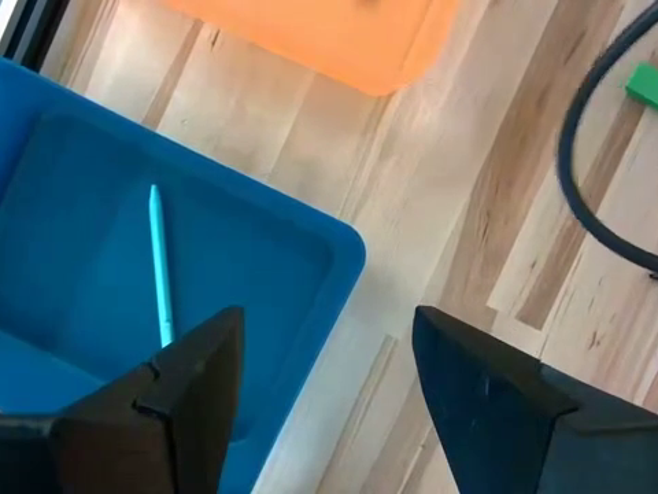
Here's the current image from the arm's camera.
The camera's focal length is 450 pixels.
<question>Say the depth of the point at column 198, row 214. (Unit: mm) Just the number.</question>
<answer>312</answer>
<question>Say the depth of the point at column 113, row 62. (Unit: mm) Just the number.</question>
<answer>309</answer>
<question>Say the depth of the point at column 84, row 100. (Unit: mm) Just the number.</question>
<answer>248</answer>
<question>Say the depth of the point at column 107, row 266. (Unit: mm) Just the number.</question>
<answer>309</answer>
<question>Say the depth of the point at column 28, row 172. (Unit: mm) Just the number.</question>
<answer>304</answer>
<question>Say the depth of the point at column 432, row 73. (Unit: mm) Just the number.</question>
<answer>324</answer>
